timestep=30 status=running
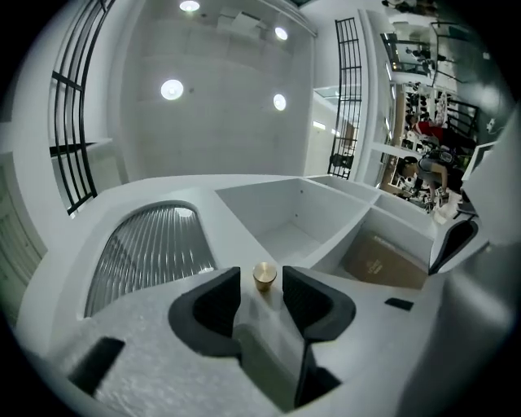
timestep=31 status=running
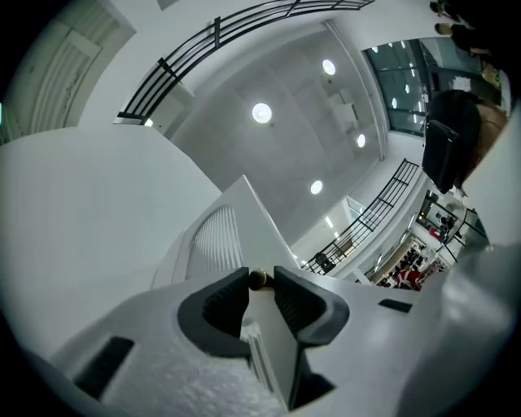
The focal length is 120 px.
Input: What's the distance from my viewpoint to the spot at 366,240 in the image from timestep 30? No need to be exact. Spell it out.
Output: thirty-one centimetres
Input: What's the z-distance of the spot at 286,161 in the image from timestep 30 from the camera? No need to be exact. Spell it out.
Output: five hundred forty-five centimetres
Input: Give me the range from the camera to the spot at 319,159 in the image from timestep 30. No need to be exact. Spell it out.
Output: five hundred seventy-three centimetres
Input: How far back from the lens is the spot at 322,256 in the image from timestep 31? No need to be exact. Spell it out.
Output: four hundred sixty-six centimetres
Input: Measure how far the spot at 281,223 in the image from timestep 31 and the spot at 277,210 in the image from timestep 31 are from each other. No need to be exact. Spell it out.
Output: eighty-five centimetres
